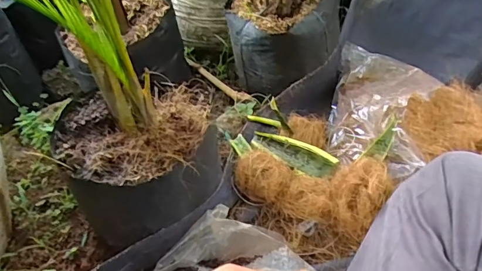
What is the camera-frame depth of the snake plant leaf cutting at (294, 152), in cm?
66.0
